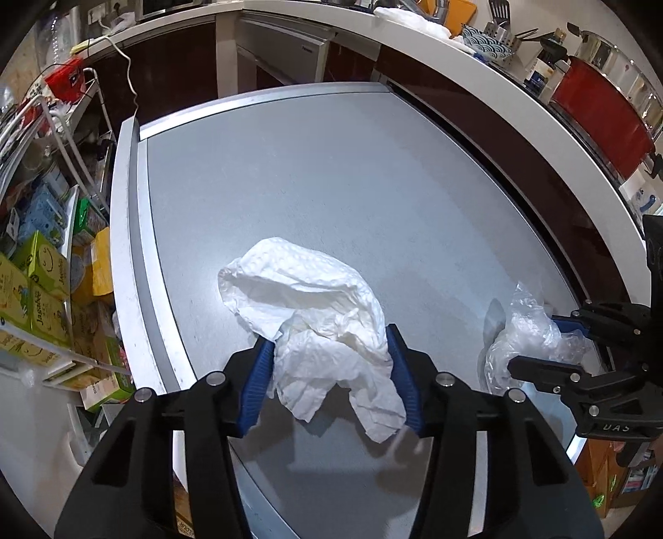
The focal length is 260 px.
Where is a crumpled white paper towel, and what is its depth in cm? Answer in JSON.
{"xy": [314, 318], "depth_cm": 10.3}
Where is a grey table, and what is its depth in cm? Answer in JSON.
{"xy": [310, 174], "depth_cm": 20.0}
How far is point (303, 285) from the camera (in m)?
0.100
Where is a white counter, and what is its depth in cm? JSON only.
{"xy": [473, 74], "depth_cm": 18.7}
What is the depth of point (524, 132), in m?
0.175
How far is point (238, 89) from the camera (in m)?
0.935
